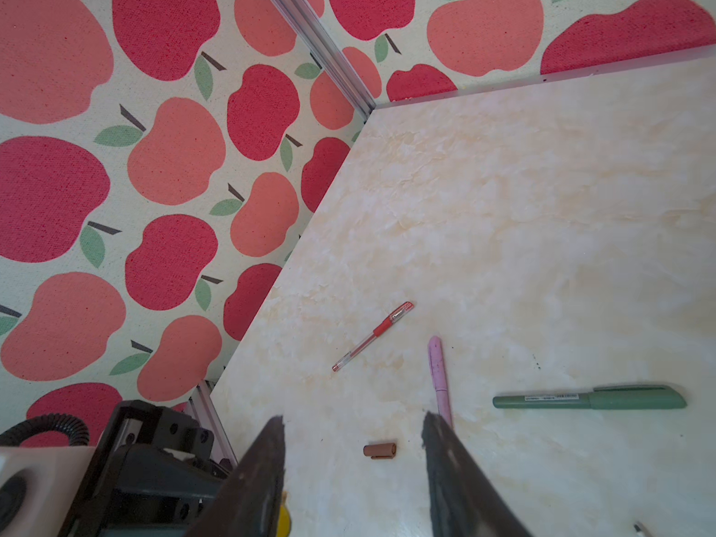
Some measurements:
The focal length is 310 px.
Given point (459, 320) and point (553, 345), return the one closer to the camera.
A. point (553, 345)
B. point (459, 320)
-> A.
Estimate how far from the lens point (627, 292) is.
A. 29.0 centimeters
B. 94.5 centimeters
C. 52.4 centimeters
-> A.
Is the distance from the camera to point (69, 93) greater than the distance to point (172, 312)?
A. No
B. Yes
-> A.
